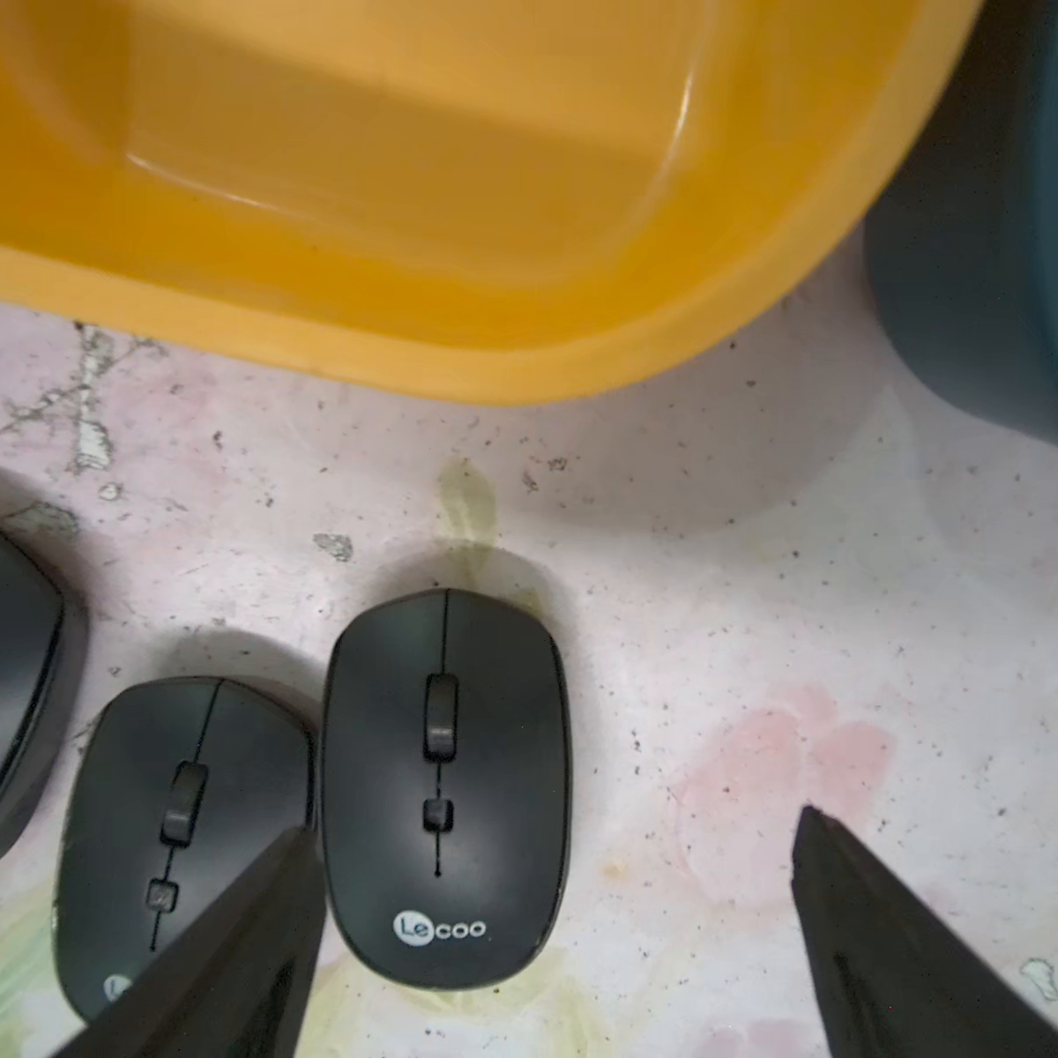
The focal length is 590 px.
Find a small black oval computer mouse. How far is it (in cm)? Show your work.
Location: (196, 784)
Edges: (55, 902), (276, 703)
Span in the image = √((276 - 55)² + (902 - 703)²) = 297 px
Actual span ≈ 6.6 cm
Depth = focal length × actual span / span in the image = 590 × 6.6 / 297 = 13.1 cm
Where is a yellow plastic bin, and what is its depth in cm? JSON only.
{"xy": [460, 200], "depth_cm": 12.0}
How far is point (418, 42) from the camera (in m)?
0.114
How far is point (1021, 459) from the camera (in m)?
0.139
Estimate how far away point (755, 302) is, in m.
0.066
